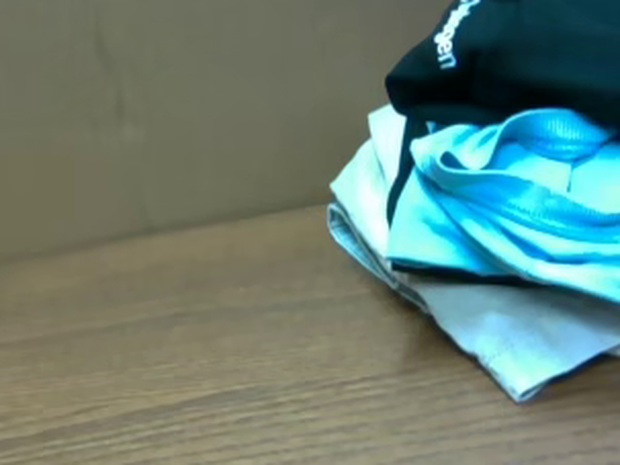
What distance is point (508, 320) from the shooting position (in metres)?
0.388

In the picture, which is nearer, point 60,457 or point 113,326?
point 60,457

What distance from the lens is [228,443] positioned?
0.362m

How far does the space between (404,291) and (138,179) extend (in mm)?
279

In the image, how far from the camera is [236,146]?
1.981 ft

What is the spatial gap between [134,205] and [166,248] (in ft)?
0.192

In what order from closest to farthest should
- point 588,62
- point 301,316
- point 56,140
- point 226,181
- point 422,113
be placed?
1. point 588,62
2. point 422,113
3. point 301,316
4. point 56,140
5. point 226,181

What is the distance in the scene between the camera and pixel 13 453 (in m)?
0.370

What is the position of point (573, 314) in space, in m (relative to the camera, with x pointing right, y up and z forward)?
(0.132, -0.043, 0.376)

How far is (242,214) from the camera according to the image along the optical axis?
0.639 meters

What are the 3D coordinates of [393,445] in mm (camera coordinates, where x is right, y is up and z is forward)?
(41, -109, 351)

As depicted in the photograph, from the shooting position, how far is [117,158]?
59.4 cm

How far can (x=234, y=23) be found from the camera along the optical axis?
549mm

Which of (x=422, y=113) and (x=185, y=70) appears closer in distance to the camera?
(x=422, y=113)

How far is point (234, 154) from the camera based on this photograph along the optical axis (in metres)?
0.608

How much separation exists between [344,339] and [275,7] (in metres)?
0.277

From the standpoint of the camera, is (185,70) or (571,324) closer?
(571,324)

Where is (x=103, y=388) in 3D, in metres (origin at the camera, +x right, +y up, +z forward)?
(-0.136, -0.103, 0.419)

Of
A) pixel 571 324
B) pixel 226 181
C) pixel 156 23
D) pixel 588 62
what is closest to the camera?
pixel 588 62

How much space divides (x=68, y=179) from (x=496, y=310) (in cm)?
39.6

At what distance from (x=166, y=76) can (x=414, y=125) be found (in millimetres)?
241

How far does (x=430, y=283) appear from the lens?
41.0 centimetres

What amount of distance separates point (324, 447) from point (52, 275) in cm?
34.4
